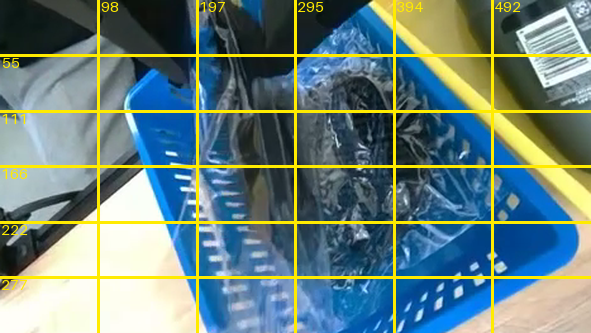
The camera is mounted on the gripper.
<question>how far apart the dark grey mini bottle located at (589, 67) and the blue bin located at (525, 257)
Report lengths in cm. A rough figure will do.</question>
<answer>Close to 7 centimetres.</answer>
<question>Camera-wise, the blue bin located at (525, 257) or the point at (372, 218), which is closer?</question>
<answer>The blue bin located at (525, 257) is nearer.</answer>
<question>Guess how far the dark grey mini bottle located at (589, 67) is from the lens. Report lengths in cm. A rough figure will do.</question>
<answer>Estimated at 13 centimetres.</answer>
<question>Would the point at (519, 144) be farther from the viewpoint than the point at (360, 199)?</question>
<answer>No.</answer>
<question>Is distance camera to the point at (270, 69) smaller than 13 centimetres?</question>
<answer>Yes.</answer>
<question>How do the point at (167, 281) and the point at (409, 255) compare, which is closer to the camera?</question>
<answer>The point at (409, 255).</answer>
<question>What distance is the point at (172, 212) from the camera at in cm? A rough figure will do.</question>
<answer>Estimated at 16 centimetres.</answer>
